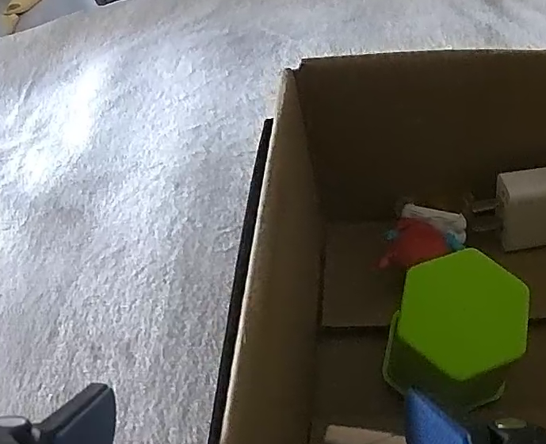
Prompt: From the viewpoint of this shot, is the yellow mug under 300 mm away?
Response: No yellow mug in view, so I can't say.

